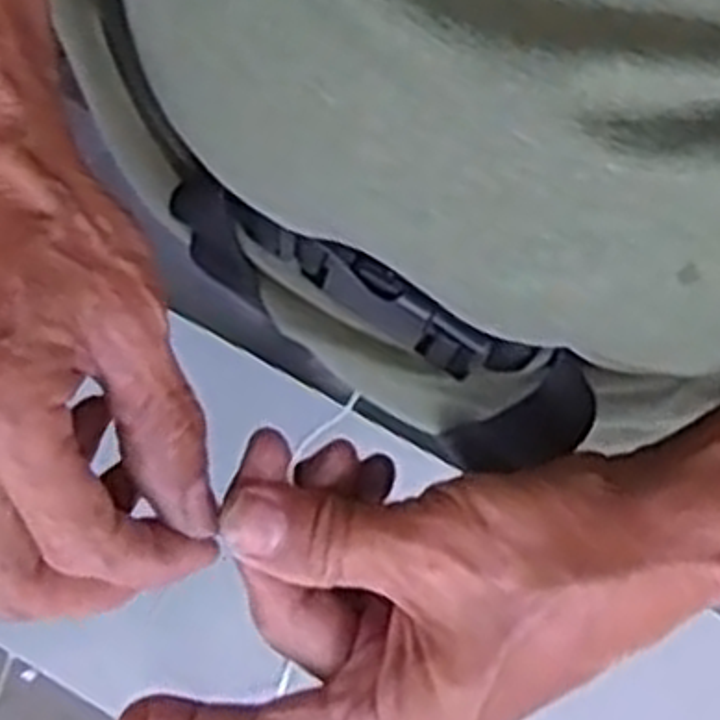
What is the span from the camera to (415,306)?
1.147ft

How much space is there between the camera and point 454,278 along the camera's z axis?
33.0 cm

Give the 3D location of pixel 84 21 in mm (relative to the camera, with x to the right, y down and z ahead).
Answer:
(-93, -114, 418)

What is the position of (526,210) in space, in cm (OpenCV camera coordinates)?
(3.9, -3.6, 30.5)

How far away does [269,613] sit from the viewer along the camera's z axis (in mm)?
369

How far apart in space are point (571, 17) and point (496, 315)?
0.296 ft

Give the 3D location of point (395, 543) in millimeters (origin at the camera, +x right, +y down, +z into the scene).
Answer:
(8, 45, 338)

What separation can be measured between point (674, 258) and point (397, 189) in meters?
0.067

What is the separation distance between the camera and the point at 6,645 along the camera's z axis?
0.485 meters

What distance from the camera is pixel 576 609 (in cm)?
33.3

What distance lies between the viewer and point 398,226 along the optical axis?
1.054 ft

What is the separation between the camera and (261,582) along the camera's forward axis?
368 mm

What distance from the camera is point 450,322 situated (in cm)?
34.8

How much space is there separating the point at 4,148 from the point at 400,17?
11.8cm

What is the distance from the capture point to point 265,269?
38.6cm
